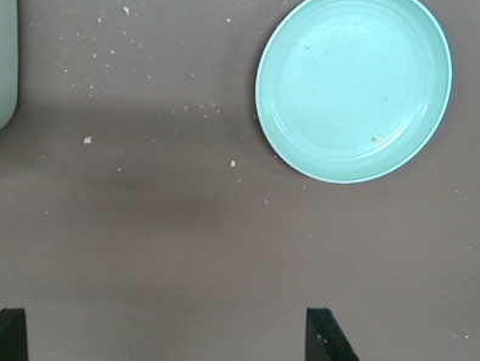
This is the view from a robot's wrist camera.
Q: So the gripper opens to 12 inches. Is the mint-green plate at [356, 72] too wide for it?
A: no
Q: hey, quick one: which side does the mint-green plate at [356, 72] need to scoot toward to be centred horizontally in the picture?
A: left
